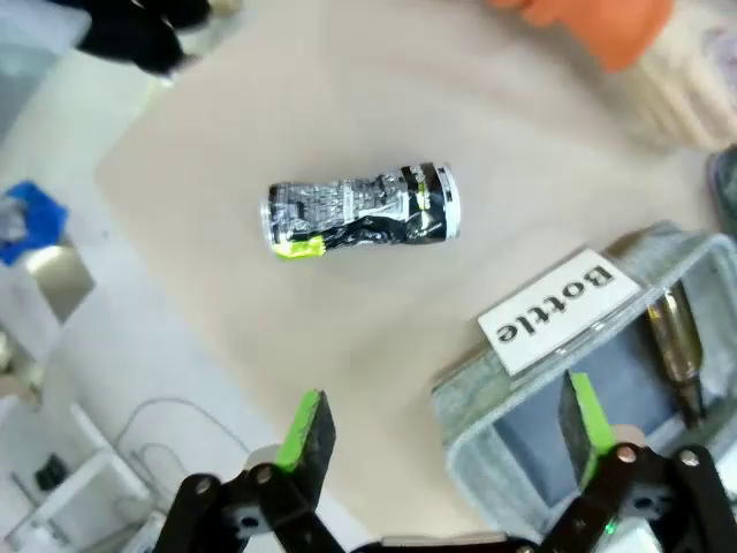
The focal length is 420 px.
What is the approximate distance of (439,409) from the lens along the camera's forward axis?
0.999 feet

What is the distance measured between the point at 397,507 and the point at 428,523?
0.130ft

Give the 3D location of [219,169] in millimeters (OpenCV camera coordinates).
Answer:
(-123, -93, 321)

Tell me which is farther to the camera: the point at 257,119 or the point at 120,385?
the point at 120,385

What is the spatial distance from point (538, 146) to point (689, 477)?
0.283 m

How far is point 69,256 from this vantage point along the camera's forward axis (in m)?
1.263

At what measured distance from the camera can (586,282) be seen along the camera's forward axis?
0.919 ft

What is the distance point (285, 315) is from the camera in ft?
1.115

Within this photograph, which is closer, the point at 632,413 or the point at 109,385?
the point at 632,413

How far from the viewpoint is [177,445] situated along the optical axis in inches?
54.15

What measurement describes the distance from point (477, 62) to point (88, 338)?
1.582 m

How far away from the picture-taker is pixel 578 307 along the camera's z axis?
0.268 metres

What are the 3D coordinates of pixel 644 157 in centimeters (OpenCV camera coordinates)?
(24.1, -10.9, 29.7)

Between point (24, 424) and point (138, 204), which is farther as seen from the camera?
point (24, 424)

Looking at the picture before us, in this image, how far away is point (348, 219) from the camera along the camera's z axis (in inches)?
10.82

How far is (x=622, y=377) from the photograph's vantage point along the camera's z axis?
1.082 ft
